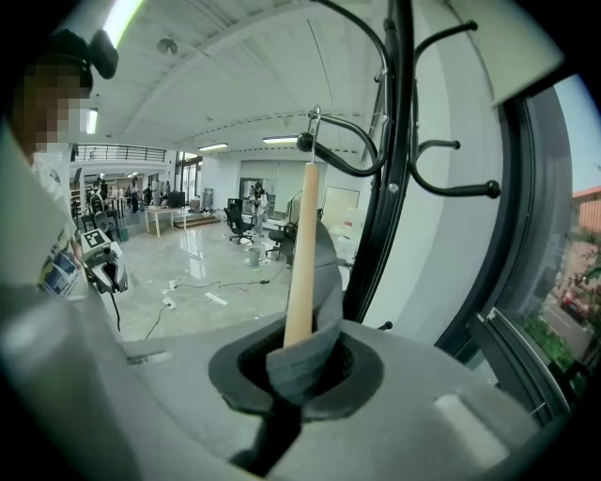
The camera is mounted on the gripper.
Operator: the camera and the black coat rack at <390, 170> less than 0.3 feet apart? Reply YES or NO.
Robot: NO
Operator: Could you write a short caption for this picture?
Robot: A robot gripper holds a wooden rod up to a hooked black stand in a bright workspace.
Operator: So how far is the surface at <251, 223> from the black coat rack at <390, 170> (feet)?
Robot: 13.3 feet
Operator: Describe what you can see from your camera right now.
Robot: Through a round fisheye view, a dark gripper is holding a pale wooden rod close to the curved hooks of a black rack. Behind it is a bright, open workspace with a shiny floor, office chairs, desks and cables lying about. A person stands close by on the left, and a window on the right looks outside.
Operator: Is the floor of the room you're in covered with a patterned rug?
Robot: No, it's bare and shiny.
